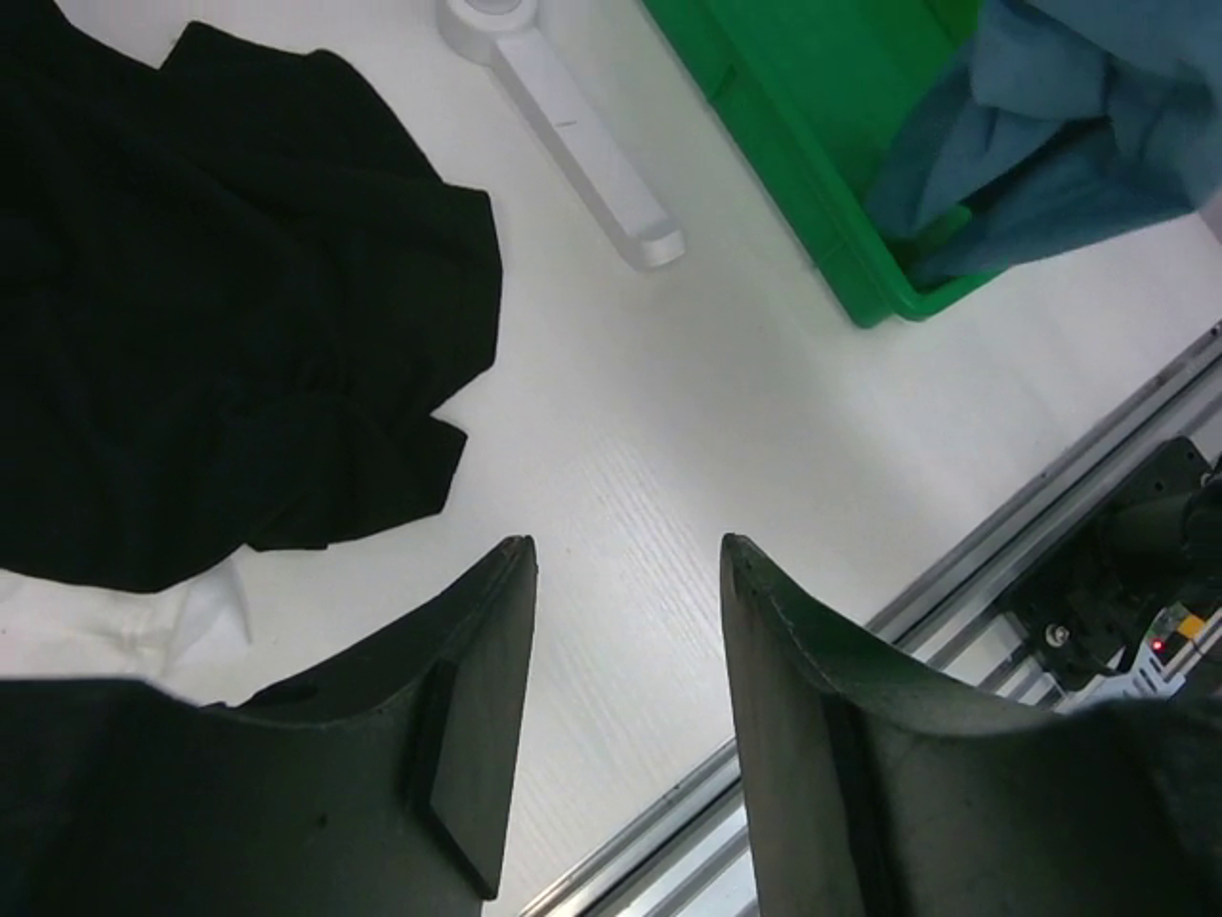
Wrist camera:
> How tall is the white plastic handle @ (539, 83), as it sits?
About 1 inch.
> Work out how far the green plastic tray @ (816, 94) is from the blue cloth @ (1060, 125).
About 8 inches.
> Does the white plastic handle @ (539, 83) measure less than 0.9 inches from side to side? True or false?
False.
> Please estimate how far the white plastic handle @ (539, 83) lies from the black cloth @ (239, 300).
About 8 inches.
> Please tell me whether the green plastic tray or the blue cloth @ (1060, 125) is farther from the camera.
The green plastic tray.
